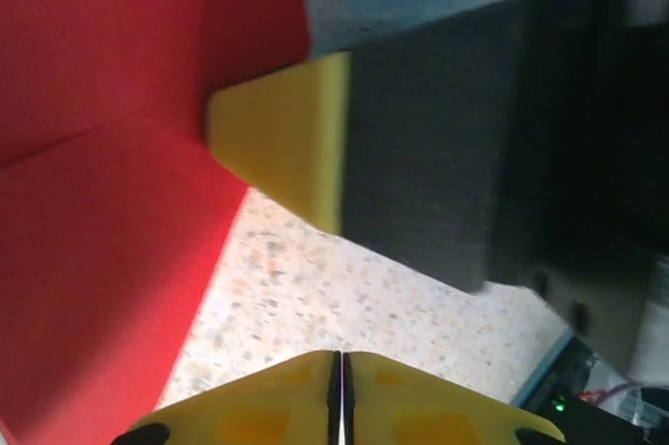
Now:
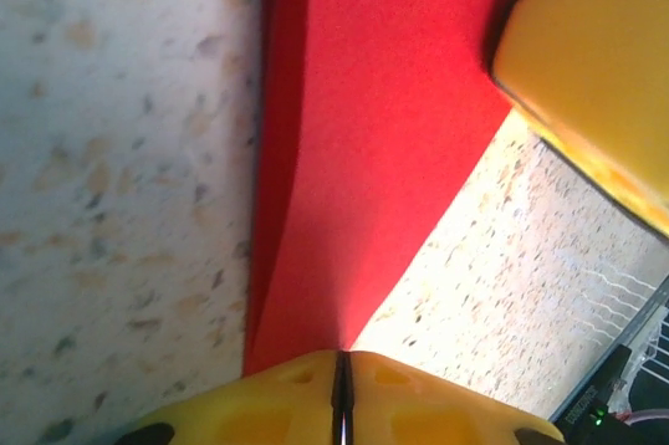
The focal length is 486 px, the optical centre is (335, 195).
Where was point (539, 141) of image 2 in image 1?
[291, 217]
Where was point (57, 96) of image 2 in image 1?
out of view
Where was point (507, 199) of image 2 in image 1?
[276, 273]
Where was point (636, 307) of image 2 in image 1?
hidden
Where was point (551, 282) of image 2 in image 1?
[405, 310]
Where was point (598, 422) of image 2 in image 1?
[560, 407]
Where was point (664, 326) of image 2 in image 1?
hidden
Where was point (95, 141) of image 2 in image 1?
out of view
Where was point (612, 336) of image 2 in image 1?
[561, 321]
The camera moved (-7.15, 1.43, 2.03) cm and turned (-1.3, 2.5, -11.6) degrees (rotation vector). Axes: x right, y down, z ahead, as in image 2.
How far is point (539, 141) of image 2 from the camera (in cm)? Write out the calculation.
Match in image 1: (291, 217)
Lens distortion: small
Without the rotation = (291, 217) rotated by (1.3, -2.5, 11.6) degrees = (267, 195)
Shift in x = 267 - 539 = -272 px
Pixels from centre = 267 - 335 = -68 px
Depth = (focal length × move right - pixels from centre × move ahead) / shift = (486 × (-7.15) - (-68) × 2.03) / (-272) = (-3474.9 - (-138.04)) / (-272) = -3336.86 / (-272) = 12.3 cm
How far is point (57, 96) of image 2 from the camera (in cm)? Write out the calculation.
Match in image 1: out of view, so can't triangulate
Estimated depth ≈ 4.3 cm
